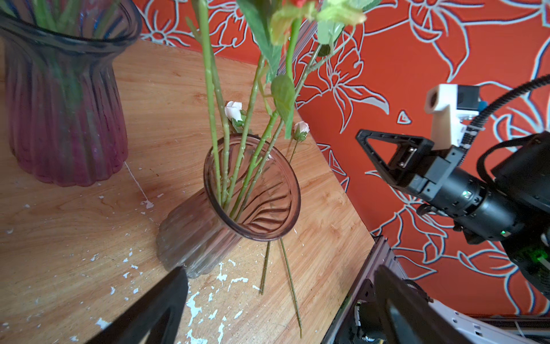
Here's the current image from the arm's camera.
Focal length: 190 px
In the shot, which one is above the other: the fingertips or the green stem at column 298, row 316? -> the fingertips
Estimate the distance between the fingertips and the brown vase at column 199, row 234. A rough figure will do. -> 14 centimeters
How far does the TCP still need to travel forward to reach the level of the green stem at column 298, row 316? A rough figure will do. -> 14 centimeters
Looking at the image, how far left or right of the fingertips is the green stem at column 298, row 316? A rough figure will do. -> 4 centimeters to the right
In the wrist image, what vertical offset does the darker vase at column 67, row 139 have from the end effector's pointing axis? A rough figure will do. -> 2 centimeters up
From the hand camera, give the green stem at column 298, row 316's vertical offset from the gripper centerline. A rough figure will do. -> 31 centimeters down
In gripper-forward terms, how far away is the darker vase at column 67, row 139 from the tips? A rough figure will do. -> 13 centimeters
